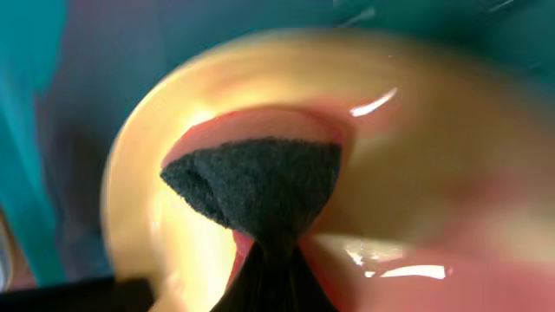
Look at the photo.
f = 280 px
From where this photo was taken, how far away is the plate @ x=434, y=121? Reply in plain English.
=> 8.3 centimetres from the camera.
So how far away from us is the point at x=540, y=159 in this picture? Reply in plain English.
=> I'd estimate 7.6 centimetres.
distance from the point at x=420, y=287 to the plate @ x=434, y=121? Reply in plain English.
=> Looks like 6.0 centimetres.
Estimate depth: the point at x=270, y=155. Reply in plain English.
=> Maybe 9.0 centimetres.
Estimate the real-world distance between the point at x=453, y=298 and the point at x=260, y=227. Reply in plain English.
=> About 7.2 centimetres apart.
